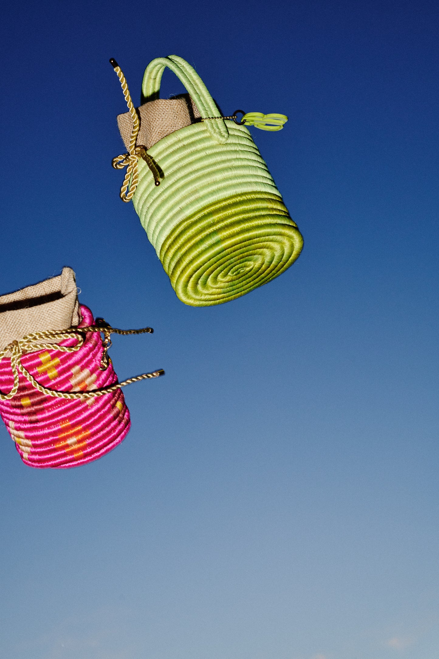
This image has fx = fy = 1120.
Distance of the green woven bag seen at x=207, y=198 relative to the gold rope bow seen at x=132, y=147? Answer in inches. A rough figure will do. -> About 4 inches
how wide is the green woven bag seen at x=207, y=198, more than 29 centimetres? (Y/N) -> N
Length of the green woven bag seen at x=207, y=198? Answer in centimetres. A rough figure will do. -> About 27 centimetres
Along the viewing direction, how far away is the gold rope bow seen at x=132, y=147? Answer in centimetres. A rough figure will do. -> About 124 centimetres
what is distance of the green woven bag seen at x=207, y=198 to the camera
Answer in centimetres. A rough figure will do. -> About 120 centimetres
